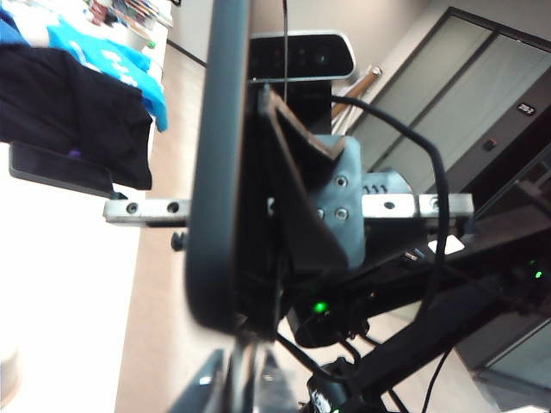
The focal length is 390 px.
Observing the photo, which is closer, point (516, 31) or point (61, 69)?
point (61, 69)

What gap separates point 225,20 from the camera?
0.093 m

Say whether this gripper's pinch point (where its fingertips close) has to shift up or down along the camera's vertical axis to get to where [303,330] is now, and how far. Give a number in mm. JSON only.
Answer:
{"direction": "down", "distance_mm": 60}

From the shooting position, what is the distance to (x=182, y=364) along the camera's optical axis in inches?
55.21

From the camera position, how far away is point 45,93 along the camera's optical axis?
25.27 inches

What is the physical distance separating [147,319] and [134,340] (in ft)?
0.352

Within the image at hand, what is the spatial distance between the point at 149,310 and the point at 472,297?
1321 mm

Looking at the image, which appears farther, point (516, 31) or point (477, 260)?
point (516, 31)

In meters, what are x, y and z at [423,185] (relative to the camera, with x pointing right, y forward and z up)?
(1.305, 3.646, 0.206)

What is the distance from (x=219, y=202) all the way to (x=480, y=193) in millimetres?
3720

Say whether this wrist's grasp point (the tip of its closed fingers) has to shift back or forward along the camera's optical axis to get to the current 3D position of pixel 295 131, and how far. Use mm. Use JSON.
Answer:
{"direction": "forward", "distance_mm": 34}

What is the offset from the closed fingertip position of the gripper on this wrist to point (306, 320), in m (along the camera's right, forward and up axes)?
(0.027, 0.211, -0.050)

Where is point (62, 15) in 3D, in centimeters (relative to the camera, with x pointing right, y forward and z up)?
(-60.6, 107.6, 52.7)

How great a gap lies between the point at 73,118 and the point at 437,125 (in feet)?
11.918

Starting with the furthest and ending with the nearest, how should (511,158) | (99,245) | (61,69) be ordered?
(511,158) → (61,69) → (99,245)

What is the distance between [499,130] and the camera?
333.5 cm

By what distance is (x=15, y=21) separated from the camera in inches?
27.20

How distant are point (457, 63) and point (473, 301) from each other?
3.967 m

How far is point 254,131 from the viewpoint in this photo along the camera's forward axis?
0.109m

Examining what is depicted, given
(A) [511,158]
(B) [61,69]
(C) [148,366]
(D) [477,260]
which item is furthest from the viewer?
(A) [511,158]

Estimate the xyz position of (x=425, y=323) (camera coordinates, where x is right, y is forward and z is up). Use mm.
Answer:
(154, 424, -125)

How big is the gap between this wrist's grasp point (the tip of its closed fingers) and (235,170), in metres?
0.048

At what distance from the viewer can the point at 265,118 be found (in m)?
0.108

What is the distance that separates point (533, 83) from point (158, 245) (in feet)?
10.622

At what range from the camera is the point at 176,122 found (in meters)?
2.934

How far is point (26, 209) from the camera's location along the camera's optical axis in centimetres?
52.9
